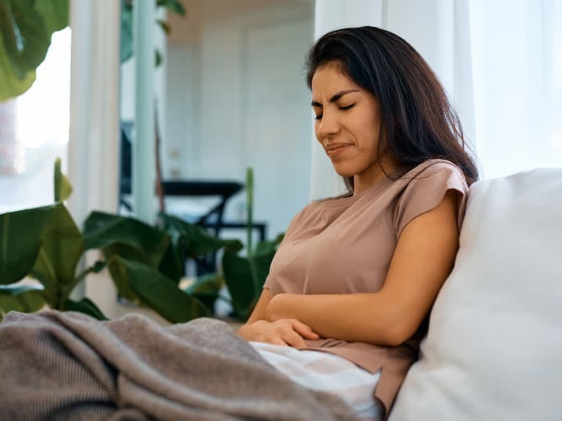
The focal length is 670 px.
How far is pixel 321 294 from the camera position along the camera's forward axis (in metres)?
1.07

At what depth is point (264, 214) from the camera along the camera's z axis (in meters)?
3.95

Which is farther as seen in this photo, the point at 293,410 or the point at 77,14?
the point at 77,14

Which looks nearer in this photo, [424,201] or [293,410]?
[293,410]

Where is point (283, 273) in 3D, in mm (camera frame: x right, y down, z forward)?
(4, 109, 1148)

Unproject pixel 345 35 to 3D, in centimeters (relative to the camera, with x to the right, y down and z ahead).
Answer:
(11, -31, 118)

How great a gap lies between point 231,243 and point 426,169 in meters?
1.17

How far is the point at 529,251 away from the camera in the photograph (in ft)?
2.81

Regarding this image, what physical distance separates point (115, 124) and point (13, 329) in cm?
155

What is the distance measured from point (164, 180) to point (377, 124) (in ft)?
7.78

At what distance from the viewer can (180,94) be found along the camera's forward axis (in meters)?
5.57

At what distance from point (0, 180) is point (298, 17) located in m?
2.34

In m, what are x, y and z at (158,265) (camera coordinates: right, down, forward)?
(-0.39, 0.17, 2.13)

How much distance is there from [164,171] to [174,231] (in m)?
3.30

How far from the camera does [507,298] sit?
843 mm

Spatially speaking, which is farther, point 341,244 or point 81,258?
point 81,258

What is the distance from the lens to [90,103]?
7.32 ft

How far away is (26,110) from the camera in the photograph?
3.81 m

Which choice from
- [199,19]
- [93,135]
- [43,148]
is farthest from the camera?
[199,19]

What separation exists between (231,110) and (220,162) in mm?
518

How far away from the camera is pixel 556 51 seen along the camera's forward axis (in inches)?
48.8

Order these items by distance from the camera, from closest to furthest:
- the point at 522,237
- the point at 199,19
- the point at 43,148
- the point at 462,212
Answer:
the point at 522,237 < the point at 462,212 < the point at 43,148 < the point at 199,19

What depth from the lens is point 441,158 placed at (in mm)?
1154
